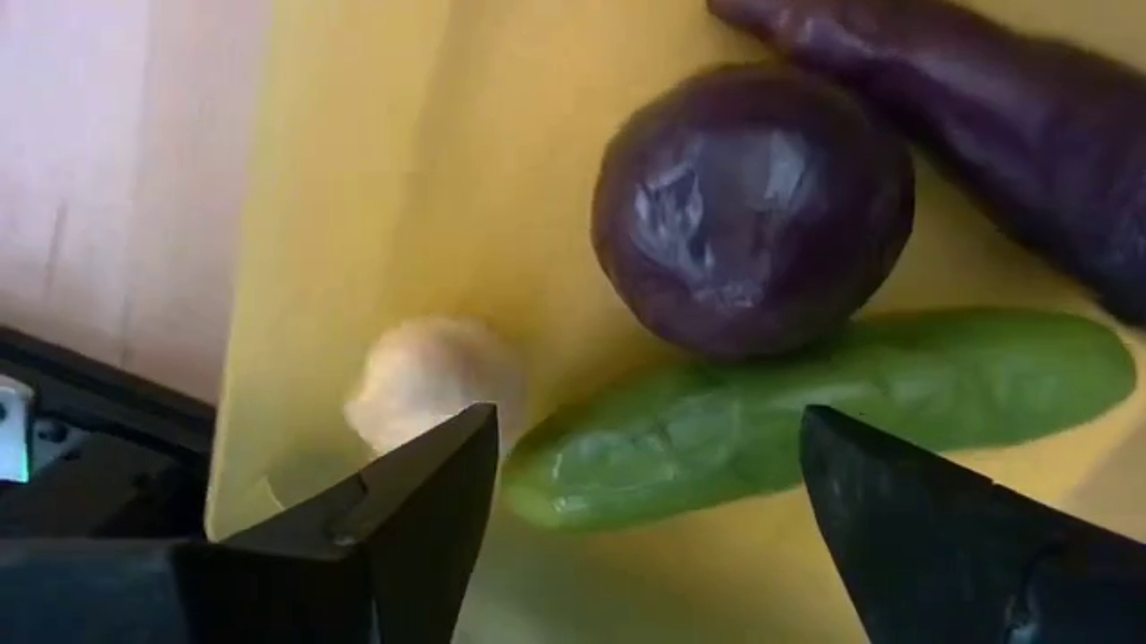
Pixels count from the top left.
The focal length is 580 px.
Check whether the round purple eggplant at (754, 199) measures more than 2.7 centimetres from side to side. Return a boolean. true
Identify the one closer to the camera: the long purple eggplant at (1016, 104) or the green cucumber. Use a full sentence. For the long purple eggplant at (1016, 104) versus the green cucumber, closer to the camera is the long purple eggplant.
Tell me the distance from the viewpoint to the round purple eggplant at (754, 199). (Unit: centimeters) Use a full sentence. The depth at the round purple eggplant at (754, 199) is 10.6 centimetres.
